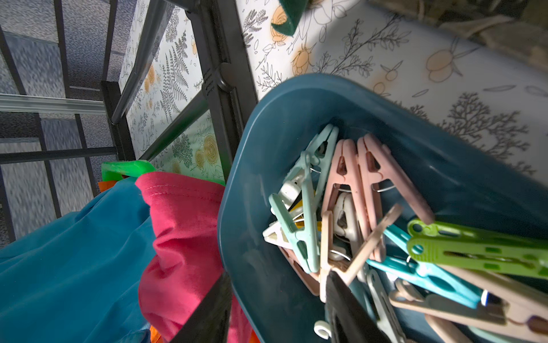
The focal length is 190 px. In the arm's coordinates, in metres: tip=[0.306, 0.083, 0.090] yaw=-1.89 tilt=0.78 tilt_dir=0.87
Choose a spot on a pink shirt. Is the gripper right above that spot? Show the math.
Pink shirt: pixel (184, 237)
Where the gripper would land: (326, 243)
Offset right in the picture ≈ -0.088 m
Offset up in the picture ≈ -0.007 m (measured parallel to the ground, though from here the point appears above the landing spot)
Picture right, in the arm's axes = (cos(yaw), sin(yaw)) = (cos(-1.89), sin(-1.89)) = (-0.314, -0.949)
Picture up, in the arm's axes = (-sin(yaw), cos(yaw)) = (0.949, -0.314)
Move = offset right × picture right + offset up × picture up = -0.088 × (-0.314, -0.949) + (-0.007) × (0.949, -0.314) = (0.021, 0.086) m
Goal = tip + move = (0.306, 0.083) + (0.021, 0.086) = (0.327, 0.169) m
Length of the move = √(0.021² + 0.086²) = 0.089 m
Lined up (within 0.02 m)? 0.089 ≥ 0.02, so no
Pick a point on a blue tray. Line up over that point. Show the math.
Blue tray: pixel (296, 97)
Where the gripper would land: (326, 243)
Offset right in the picture ≈ -0.007 m
Offset up in the picture ≈ 0.084 m
Picture right, in the arm's axes = (cos(yaw), sin(yaw)) = (cos(-1.89), sin(-1.89)) = (-0.314, -0.949)
Picture up, in the arm's axes = (-sin(yaw), cos(yaw)) = (0.949, -0.314)
Move = offset right × picture right + offset up × picture up = -0.007 × (-0.314, -0.949) + 0.084 × (0.949, -0.314) = (0.082, -0.020) m
Goal = tip + move = (0.306, 0.083) + (0.082, -0.020) = (0.388, 0.063) m
Length of the move = √(0.082² + (-0.020)²) = 0.084 m
Lined up before the move (within 0.02 m)? 0.084 ≥ 0.02, so no
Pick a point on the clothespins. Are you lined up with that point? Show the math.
Clothespins: pixel (341, 190)
Where the gripper would land: (326, 243)
Offset right in the picture ≈ 0.001 m
Offset up in the picture ≈ 0.032 m
Picture right, in the arm's axes = (cos(yaw), sin(yaw)) = (cos(-1.89), sin(-1.89)) = (-0.314, -0.949)
Picture up, in the arm's axes = (-sin(yaw), cos(yaw)) = (0.949, -0.314)
Move = offset right × picture right + offset up × picture up = 0.001 × (-0.314, -0.949) + 0.032 × (0.949, -0.314) = (0.030, -0.011) m
Goal = tip + move = (0.306, 0.083) + (0.030, -0.011) = (0.336, 0.072) m
Length of the move = √(0.030² + (-0.011)²) = 0.032 m
Lined up (within 0.02 m)? 0.032 ≥ 0.02, so no
